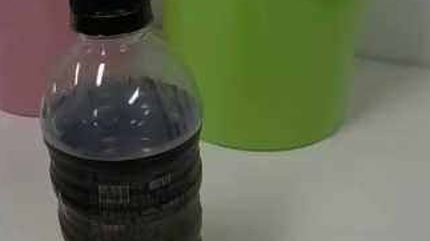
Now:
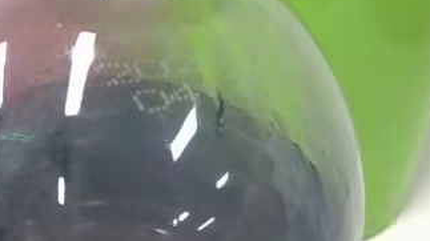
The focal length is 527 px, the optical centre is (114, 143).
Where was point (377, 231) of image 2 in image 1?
[317, 136]
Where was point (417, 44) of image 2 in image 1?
out of view
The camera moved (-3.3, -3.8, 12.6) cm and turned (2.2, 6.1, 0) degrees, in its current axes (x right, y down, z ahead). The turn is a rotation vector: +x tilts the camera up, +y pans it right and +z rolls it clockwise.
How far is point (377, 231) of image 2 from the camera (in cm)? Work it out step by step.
Match in image 1: (317, 136)
Lens distortion: small
With the camera's turn undone = (317, 136) rotated by (-2.2, -6.1, 0) degrees = (255, 156)
Disparity in x = 255 - 377 = -122 px
Pixels from centre = 255 - 114 = 141 px
Depth = (focal length * move right - pixels from centre * move ahead) / disparity = (527 * (-3.3) - 141 * 12.6) / (-122) = (-1739.1 - 1776.6) / (-122) = -3515.7 / (-122) = 28.8 cm
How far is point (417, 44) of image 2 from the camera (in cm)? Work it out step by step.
Match in image 1: out of view, so can't triangulate
Estimated depth ~ 22.5 cm
